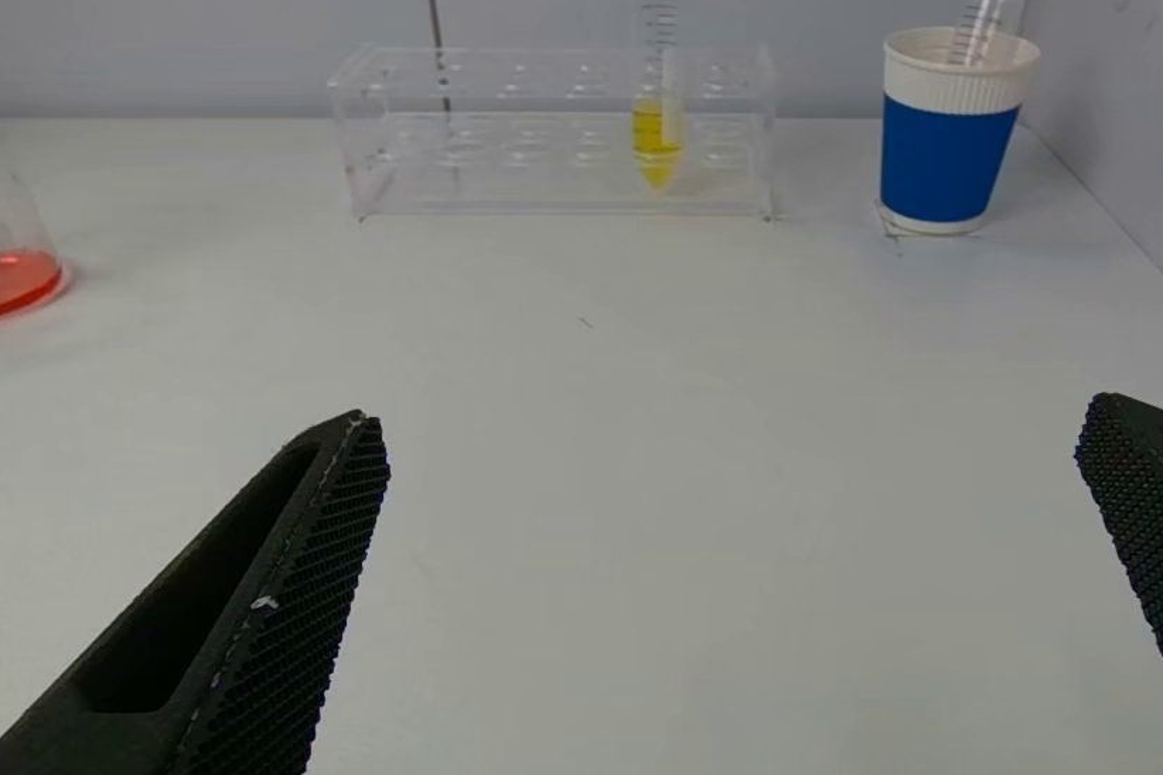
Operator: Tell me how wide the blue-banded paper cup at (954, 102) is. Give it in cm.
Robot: Something like 6.2 centimetres.
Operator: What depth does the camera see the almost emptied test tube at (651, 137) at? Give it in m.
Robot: That's 0.501 metres.
